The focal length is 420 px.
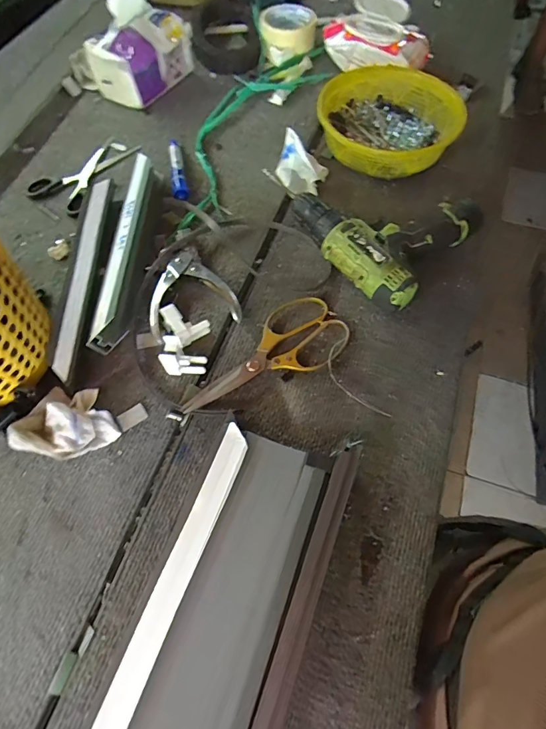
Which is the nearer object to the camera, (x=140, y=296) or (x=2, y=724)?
(x=2, y=724)

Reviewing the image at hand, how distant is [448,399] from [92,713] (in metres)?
0.42

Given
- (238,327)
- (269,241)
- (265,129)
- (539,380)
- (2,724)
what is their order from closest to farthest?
(2,724) < (238,327) < (269,241) < (265,129) < (539,380)

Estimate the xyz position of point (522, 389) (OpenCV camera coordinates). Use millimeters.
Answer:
(995, 98, 1663)

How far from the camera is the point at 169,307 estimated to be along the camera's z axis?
463 mm

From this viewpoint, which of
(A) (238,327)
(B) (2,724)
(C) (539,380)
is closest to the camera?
(B) (2,724)

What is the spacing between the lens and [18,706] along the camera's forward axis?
1.067 feet

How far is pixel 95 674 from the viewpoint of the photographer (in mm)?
334

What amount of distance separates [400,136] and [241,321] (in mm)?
403

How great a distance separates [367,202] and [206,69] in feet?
1.38

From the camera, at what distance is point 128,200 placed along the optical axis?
54.1 cm

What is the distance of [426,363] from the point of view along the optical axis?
47.0 centimetres

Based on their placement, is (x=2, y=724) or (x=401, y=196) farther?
(x=401, y=196)

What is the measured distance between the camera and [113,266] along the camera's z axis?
48.5cm

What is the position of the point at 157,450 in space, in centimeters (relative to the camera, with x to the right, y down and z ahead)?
(-11.5, 8.6, 41.7)

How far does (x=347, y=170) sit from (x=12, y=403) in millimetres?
517

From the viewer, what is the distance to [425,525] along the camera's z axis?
0.39 meters

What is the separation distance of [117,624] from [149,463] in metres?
0.14

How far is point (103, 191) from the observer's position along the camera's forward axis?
1.768 ft

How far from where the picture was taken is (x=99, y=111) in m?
0.70

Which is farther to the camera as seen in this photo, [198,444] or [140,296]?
[140,296]

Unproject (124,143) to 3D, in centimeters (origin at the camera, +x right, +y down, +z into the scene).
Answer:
(-22.6, -33.6, 63.5)

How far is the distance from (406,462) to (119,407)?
11.81 inches
